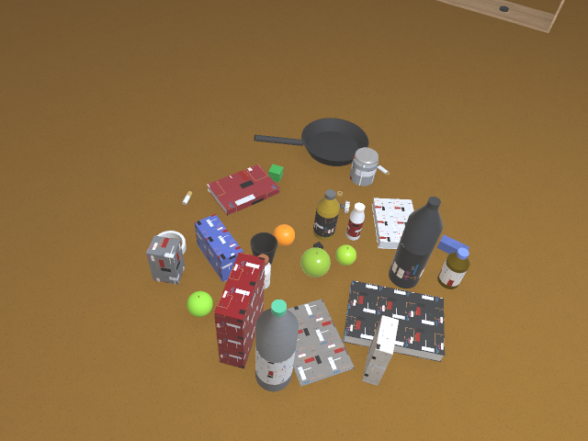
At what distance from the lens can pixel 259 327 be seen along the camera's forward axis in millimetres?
966

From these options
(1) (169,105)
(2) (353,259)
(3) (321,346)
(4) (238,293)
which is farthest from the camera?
(1) (169,105)

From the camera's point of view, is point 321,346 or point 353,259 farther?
point 353,259

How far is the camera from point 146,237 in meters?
1.407

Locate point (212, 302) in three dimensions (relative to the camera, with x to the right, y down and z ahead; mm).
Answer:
(-210, 212, 1237)

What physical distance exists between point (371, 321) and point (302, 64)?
4.209 ft

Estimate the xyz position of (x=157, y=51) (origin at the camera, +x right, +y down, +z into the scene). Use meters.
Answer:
(-0.593, -0.733, 2.082)

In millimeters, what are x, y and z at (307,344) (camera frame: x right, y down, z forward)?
(33, 311, 1205)

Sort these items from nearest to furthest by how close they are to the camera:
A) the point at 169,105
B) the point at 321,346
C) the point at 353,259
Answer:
the point at 321,346, the point at 353,259, the point at 169,105

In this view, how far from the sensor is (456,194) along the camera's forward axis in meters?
1.615

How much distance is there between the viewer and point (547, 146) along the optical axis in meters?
1.822

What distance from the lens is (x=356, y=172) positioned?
1.574 meters

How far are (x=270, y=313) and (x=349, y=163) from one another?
0.851 m

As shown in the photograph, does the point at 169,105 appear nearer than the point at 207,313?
No

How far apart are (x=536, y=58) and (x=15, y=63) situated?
7.562 ft

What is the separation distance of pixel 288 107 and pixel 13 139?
0.986 m

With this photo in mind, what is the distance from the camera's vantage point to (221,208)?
59.12 inches

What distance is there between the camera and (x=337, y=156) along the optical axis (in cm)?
169.6

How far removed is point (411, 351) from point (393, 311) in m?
0.109

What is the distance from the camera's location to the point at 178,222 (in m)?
1.452

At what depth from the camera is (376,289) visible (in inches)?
51.01

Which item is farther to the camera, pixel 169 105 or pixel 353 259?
pixel 169 105

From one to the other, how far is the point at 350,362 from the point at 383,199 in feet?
1.845
